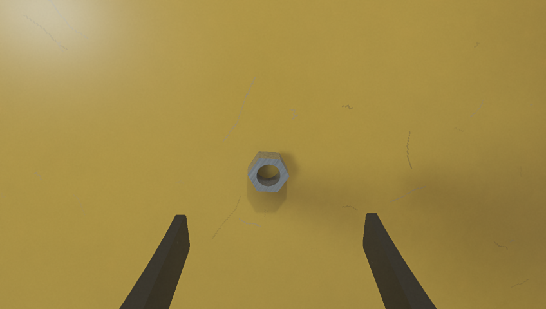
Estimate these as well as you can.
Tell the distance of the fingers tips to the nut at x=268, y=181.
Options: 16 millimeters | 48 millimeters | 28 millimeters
48 millimeters
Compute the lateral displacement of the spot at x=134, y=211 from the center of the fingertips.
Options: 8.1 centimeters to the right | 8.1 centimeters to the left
8.1 centimeters to the left
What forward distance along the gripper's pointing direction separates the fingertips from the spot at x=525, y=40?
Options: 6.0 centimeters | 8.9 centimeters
6.0 centimeters
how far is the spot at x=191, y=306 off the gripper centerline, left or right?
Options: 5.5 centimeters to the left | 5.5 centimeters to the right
5.5 centimeters to the left
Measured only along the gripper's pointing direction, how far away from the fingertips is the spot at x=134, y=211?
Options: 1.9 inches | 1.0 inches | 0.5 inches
1.9 inches
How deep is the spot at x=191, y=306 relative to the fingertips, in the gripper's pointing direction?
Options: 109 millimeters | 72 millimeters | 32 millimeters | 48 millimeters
48 millimeters
